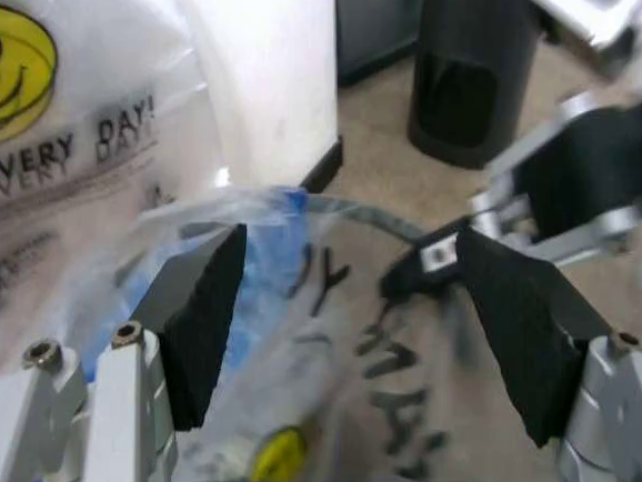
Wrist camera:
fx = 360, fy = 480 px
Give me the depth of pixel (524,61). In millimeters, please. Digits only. 684
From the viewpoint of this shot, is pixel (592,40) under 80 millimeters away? nope
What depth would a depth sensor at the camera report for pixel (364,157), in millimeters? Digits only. 837
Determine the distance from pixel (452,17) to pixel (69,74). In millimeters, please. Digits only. 622
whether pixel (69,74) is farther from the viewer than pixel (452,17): nope
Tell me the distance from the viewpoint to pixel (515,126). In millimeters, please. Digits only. 768
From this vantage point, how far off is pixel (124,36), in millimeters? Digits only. 288
